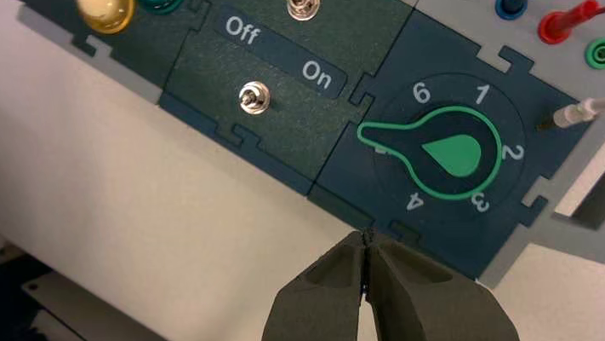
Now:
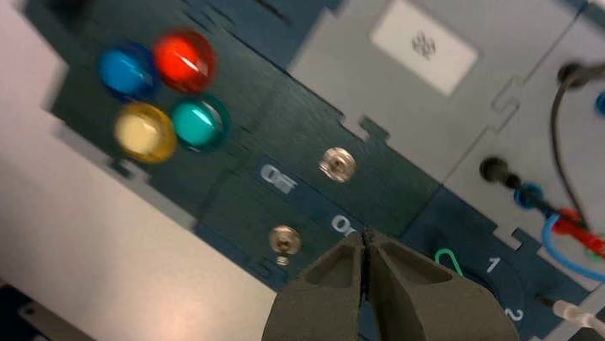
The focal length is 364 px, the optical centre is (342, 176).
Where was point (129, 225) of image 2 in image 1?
[115, 159]
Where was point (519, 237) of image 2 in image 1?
[507, 56]
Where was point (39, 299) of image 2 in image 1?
[32, 251]
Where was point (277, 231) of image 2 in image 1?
[246, 90]
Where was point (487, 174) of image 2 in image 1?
out of view
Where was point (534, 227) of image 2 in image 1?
[523, 41]
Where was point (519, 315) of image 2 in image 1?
[519, 153]
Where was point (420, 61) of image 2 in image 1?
out of view
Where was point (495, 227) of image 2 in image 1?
[479, 48]
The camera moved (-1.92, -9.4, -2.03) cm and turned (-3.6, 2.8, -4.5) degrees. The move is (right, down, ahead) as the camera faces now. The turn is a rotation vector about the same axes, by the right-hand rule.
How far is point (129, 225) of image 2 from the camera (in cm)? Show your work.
In image 1: (115, 159)
Lens distortion: small
Corrected for the turn = (115, 159) rotated by (3.6, -2.8, 4.5) degrees = (91, 116)
Shift in y = 116 - 225 = -109 px
Pixels from centre = 116 - 176 = -60 px
Depth = (focal length * move down - pixels from centre * move ahead) / shift = (364 * (-9.4) - (-60) * (-2.03)) / (-109) = (-3421.6 - 121.8) / (-109) = -3543.4 / (-109) = 32.5 cm
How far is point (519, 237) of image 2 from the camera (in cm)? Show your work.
In image 1: (507, 56)
Lens distortion: small
Corrected for the turn = (507, 56) rotated by (3.6, -2.8, 4.5) degrees = (499, 46)
Shift in y = 46 - 237 = -191 px
Pixels from centre = 46 - 176 = -130 px
Depth = (focal length * move down - pixels from centre * move ahead) / shift = (364 * (-9.4) - (-130) * (-2.03)) / (-191) = (-3421.6 - 263.9) / (-191) = -3685.5 / (-191) = 19.3 cm
